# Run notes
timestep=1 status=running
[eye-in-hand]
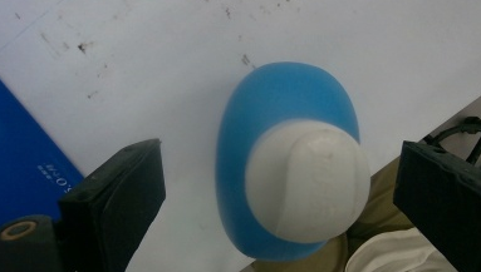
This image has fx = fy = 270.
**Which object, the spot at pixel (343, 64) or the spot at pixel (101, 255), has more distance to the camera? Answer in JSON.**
{"answer": "spot at pixel (343, 64)"}

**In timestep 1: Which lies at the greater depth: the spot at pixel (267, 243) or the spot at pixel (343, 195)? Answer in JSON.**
{"answer": "spot at pixel (267, 243)"}

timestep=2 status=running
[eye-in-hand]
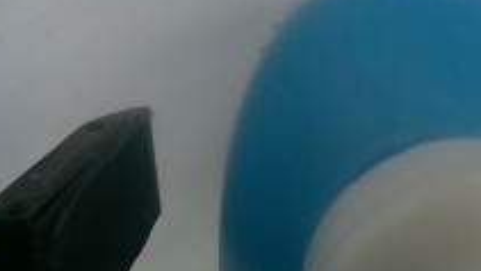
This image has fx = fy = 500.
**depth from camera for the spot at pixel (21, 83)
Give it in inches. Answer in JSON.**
{"answer_in": 9}

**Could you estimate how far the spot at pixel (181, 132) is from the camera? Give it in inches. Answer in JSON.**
{"answer_in": 9}

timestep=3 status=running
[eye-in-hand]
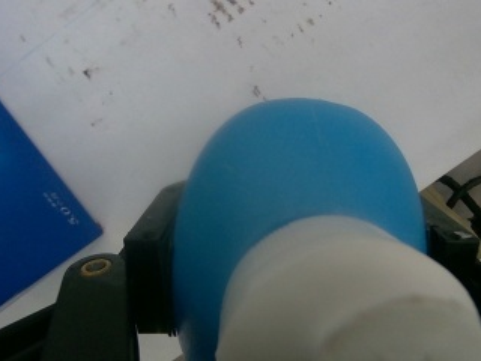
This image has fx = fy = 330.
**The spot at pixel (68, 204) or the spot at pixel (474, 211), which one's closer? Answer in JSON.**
{"answer": "spot at pixel (68, 204)"}

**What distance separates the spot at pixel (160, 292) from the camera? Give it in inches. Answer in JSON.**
{"answer_in": 3}

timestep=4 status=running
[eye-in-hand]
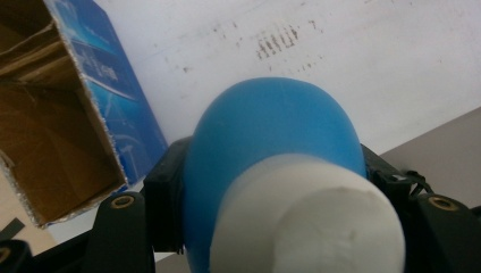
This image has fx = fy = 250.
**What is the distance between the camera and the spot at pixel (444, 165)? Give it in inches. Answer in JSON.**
{"answer_in": 42}

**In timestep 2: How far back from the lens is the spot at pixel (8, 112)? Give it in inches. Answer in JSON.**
{"answer_in": 9}

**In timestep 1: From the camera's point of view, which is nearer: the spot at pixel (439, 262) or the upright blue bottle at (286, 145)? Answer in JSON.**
{"answer": "upright blue bottle at (286, 145)"}

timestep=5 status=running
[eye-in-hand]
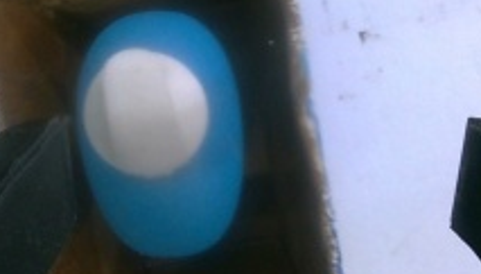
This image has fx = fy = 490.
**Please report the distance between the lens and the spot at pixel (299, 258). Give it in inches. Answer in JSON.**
{"answer_in": 9}

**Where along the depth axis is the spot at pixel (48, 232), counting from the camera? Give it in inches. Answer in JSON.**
{"answer_in": 3}

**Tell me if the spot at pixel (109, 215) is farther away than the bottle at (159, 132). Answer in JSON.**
{"answer": true}

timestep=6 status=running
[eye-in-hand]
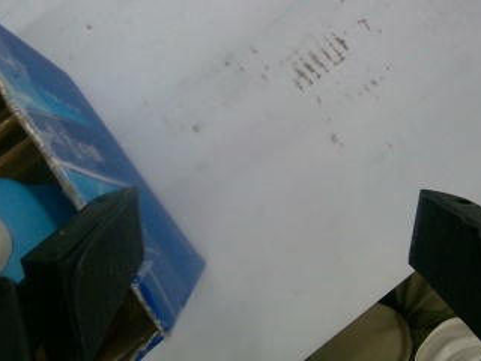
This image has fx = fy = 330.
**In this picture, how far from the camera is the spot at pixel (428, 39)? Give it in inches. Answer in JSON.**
{"answer_in": 14}

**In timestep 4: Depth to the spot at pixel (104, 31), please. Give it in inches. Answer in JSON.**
{"answer_in": 13}

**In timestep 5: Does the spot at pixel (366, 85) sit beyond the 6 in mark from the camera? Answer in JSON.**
{"answer": true}

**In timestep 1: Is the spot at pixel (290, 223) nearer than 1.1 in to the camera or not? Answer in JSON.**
{"answer": false}

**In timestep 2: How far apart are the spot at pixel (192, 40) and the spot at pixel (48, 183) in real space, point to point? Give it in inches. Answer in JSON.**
{"answer_in": 6}

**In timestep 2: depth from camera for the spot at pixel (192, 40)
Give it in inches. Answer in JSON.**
{"answer_in": 9}

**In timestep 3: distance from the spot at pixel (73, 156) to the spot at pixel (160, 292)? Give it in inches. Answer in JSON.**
{"answer_in": 10}

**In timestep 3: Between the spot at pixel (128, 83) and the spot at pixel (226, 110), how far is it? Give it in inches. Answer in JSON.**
{"answer_in": 3}

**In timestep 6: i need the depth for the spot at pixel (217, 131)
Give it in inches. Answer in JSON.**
{"answer_in": 13}

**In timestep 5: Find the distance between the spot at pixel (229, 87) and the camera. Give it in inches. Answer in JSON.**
{"answer_in": 6}

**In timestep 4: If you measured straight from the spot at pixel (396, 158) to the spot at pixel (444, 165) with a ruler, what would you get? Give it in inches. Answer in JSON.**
{"answer_in": 9}

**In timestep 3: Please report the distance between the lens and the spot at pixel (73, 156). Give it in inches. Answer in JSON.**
{"answer_in": 11}

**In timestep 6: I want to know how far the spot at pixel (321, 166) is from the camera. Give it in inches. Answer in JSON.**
{"answer_in": 13}

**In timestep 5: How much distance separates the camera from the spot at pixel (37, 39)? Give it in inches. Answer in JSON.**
{"answer_in": 8}

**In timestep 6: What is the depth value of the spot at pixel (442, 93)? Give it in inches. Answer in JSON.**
{"answer_in": 14}

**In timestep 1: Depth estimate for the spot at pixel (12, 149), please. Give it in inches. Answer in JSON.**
{"answer_in": 8}

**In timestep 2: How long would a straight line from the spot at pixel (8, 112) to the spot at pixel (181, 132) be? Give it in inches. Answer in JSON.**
{"answer_in": 3}

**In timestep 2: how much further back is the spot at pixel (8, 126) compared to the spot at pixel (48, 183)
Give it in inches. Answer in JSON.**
{"answer_in": 6}

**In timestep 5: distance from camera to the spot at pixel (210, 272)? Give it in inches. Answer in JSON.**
{"answer_in": 11}

